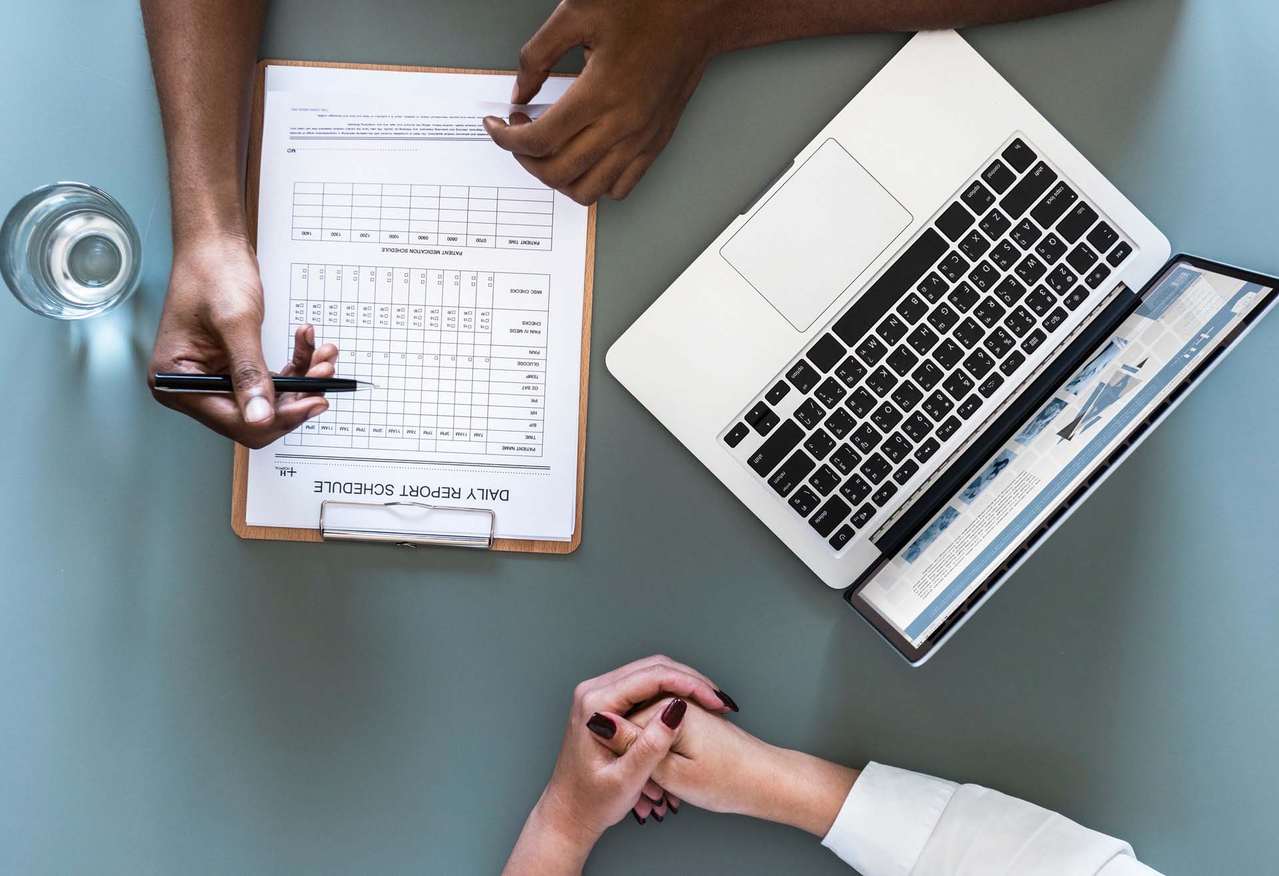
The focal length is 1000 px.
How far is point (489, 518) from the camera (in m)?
0.646
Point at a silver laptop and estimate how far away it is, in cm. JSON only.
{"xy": [889, 308], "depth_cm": 62.3}
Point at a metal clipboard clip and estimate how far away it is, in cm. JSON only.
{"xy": [407, 533], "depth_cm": 64.8}
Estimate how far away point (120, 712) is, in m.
0.655
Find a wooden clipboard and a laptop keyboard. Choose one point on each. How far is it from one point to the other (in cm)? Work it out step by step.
Wooden clipboard: pixel (585, 367), depth: about 64.5 cm
Laptop keyboard: pixel (928, 347), depth: about 62.1 cm
Difference across the image: about 21.5 cm
Depth difference = 64.5 - 62.1 = 2.4 cm
Total distance = sqrt(difference across the image^2 + depth difference^2) = sqrt(21.5^2 + 2.4^2) = 21.6 cm
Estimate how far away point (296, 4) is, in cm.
64.6
